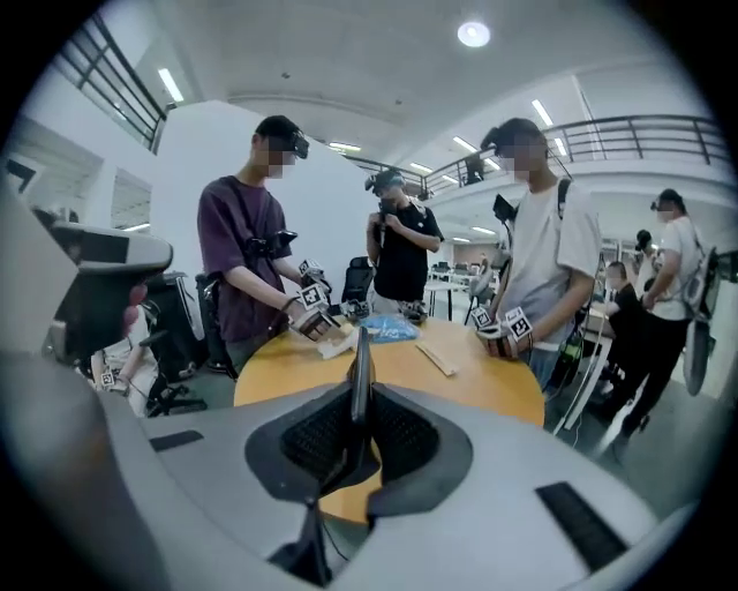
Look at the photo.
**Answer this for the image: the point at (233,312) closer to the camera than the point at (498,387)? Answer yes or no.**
No

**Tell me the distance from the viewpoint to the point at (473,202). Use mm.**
2946 millimeters

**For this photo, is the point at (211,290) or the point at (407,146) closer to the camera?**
The point at (211,290)

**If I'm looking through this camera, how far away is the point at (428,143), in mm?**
3590 millimeters

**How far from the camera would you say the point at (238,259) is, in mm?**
472 millimeters

